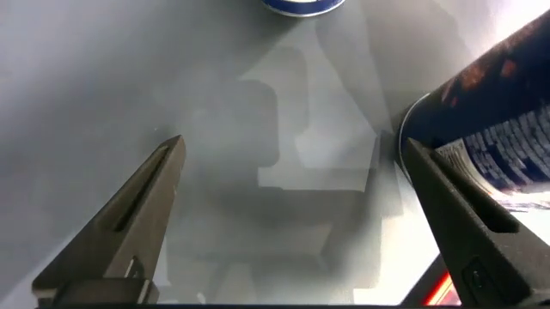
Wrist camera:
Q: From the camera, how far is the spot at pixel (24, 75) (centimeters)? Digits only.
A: 16.8
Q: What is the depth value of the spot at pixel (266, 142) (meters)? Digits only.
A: 0.155
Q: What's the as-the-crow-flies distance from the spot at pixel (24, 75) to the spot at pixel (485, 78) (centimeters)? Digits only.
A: 23.3
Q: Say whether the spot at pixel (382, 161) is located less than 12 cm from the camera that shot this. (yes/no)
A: No
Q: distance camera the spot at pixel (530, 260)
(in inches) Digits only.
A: 2.8
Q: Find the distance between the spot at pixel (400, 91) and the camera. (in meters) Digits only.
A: 0.159
